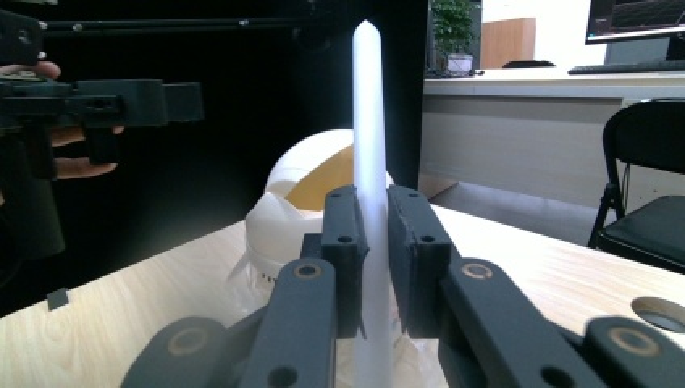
What's the range from the camera to the long white strip? Round it.

12 centimetres.

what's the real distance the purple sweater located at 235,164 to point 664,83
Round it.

Not in this picture.

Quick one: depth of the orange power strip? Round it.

No orange power strip visible.

Quick one: point 151,138 nearer the lens than point 443,149? True or false?

True.

So which is further, point 168,272 or point 508,198?

Point 508,198.

